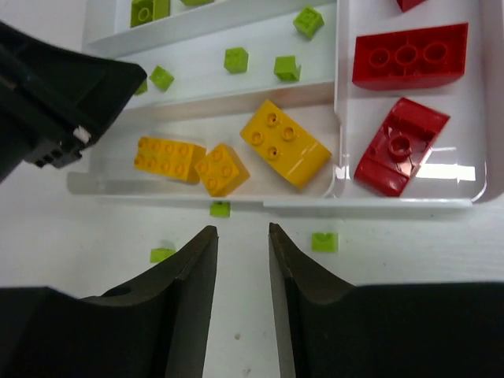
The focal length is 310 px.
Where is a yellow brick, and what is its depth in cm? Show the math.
Location: (294, 153)
Edge pixels: (252, 118), (316, 172)
Size in pixels = sqrt((316 - 252)^2 + (172 - 118)^2) = 84 px
Actual size ≈ 5.8 cm
Distance = focal length * actual size / size in pixels = 310 * 5.8 / 84 = 21.4 cm
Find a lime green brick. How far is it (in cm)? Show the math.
Location: (309, 21)
Edge pixels: (299, 14), (317, 30)
Size in pixels = sqrt((317 - 299)^2 + (30 - 14)^2) = 24 px
Actual size ≈ 1.9 cm
Distance = focal length * actual size / size in pixels = 310 * 1.9 / 24 = 24.5 cm
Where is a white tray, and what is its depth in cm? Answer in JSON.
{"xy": [209, 104], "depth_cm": 25.2}
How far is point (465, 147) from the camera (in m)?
0.193
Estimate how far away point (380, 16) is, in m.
0.223
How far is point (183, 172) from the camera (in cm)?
26.0
